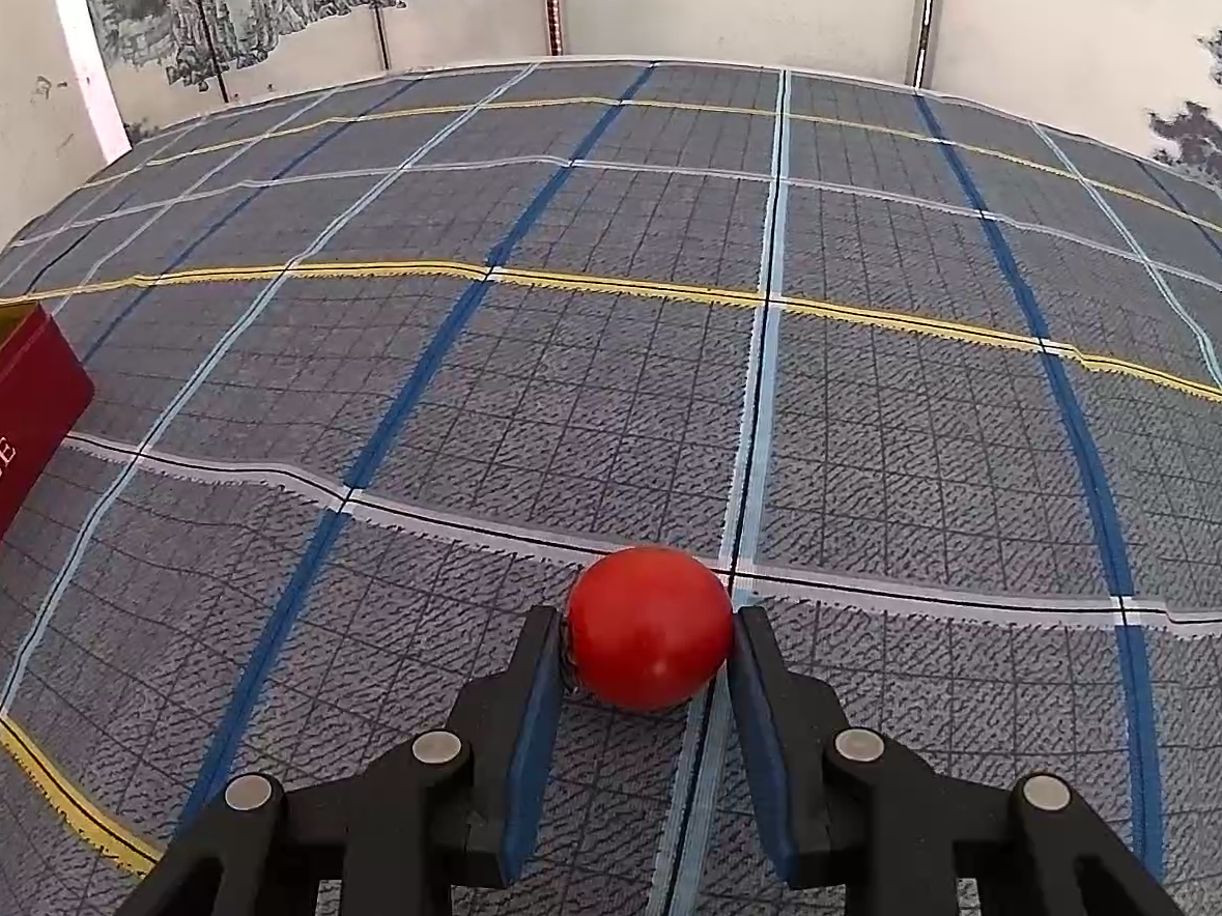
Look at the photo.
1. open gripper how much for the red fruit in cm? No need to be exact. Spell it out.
three centimetres
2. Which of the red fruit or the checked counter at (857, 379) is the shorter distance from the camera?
the red fruit
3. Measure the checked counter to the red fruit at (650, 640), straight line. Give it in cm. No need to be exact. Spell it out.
twelve centimetres
